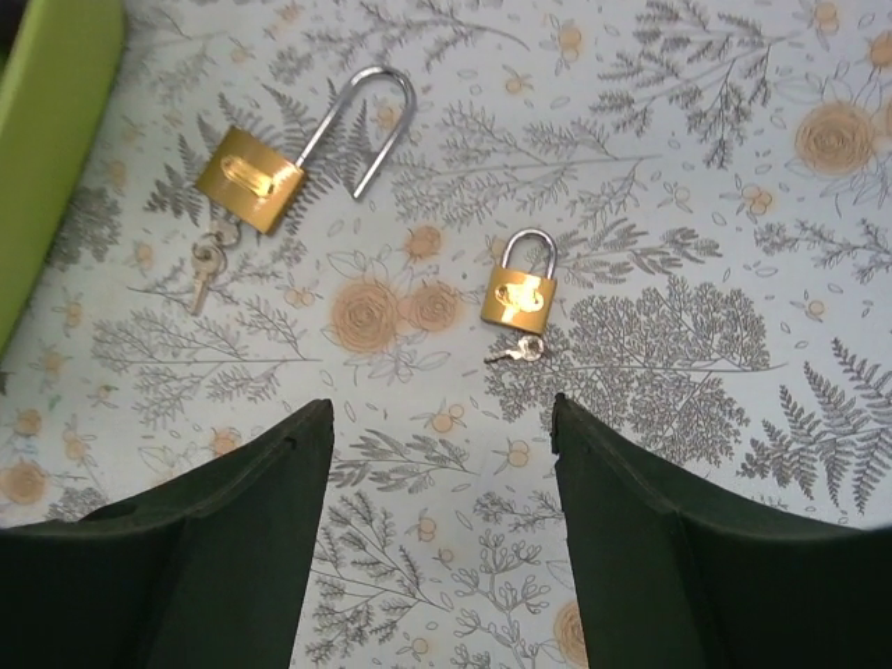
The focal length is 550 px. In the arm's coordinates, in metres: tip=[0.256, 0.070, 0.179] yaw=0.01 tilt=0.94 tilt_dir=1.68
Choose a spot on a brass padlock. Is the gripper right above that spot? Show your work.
Brass padlock: pixel (519, 298)
Spot straight below the gripper: (486, 393)
Error right in the picture ≈ 0.020 m
Error up in the picture ≈ 0.053 m
Picture right, in the arm's axes = (cos(yaw), sin(yaw)) = (cos(0.01), sin(0.01)) = (1.000, 0.010)
Picture up, in the arm's axes = (-sin(yaw), cos(yaw)) = (-0.010, 1.000)
Move = error right × picture right + error up × picture up = 0.020 × (1.000, 0.010) + 0.053 × (-0.010, 1.000) = (0.019, 0.053) m
Goal = tip + move = (0.256, 0.070) + (0.019, 0.053) = (0.275, 0.123) m
Distance to move = √(0.019² + 0.053²) = 0.056 m
Lined up (within 0.02 m)? 0.056 ≥ 0.02, so no
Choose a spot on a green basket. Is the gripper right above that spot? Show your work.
Green basket: pixel (57, 75)
Spot straight below the gripper: (486, 393)
Error right in the picture ≈ -0.228 m
Error up in the picture ≈ 0.173 m
Picture right, in the arm's axes = (cos(yaw), sin(yaw)) = (cos(0.01), sin(0.01)) = (1.000, 0.010)
Picture up, in the arm's axes = (-sin(yaw), cos(yaw)) = (-0.010, 1.000)
Move = error right × picture right + error up × picture up = -0.228 × (1.000, 0.010) + 0.173 × (-0.010, 1.000) = (-0.230, 0.171) m
Goal = tip + move = (0.256, 0.070) + (-0.230, 0.171) = (0.026, 0.241) m
Distance to move = √((-0.230)² + 0.171²) = 0.287 m
Lined up (within 0.02 m)? 0.287 ≥ 0.02, so no
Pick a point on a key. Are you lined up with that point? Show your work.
Key: pixel (209, 258)
Spot straight below the gripper: (486, 393)
Error right in the picture ≈ -0.172 m
Error up in the picture ≈ 0.084 m
Picture right, in the arm's axes = (cos(yaw), sin(yaw)) = (cos(0.01), sin(0.01)) = (1.000, 0.010)
Picture up, in the arm's axes = (-sin(yaw), cos(yaw)) = (-0.010, 1.000)
Move = error right × picture right + error up × picture up = -0.172 × (1.000, 0.010) + 0.084 × (-0.010, 1.000) = (-0.173, 0.082) m
Goal = tip + move = (0.256, 0.070) + (-0.173, 0.082) = (0.083, 0.152) m
Distance to move = √((-0.173)² + 0.082²) = 0.191 m
Lined up (within 0.02 m)? 0.191 ≥ 0.02, so no
